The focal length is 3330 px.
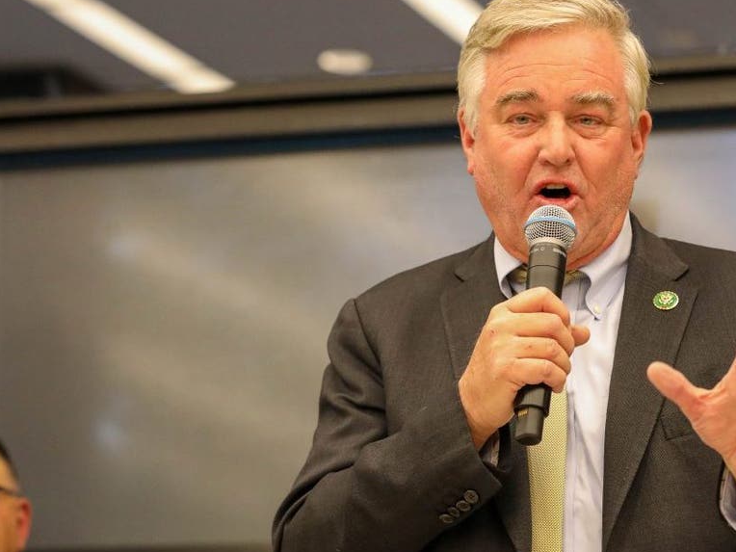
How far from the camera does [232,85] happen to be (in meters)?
8.74

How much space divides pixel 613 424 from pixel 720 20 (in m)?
3.33

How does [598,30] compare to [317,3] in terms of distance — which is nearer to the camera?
[598,30]

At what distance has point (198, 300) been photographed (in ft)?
29.1

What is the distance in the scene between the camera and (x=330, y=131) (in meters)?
8.67

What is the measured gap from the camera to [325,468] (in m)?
5.07

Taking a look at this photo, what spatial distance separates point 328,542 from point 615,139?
834 mm

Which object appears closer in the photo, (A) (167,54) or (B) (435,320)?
(B) (435,320)

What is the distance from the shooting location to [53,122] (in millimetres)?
9031

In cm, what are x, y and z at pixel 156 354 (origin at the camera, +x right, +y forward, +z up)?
(-56, 889, -21)

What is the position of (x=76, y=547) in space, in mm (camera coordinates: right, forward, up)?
(-768, 8768, -716)

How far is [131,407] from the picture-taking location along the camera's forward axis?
890 cm

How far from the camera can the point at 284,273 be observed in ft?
28.6

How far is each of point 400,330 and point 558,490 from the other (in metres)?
0.56

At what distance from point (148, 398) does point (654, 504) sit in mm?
4220

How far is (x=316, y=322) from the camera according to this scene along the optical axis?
8649mm

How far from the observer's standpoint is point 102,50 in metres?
8.93

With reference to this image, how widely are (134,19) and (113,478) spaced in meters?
1.22

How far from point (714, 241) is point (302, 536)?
11.0 ft

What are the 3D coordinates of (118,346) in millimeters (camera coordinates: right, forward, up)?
(-670, 8949, -189)

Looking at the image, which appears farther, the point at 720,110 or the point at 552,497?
the point at 720,110
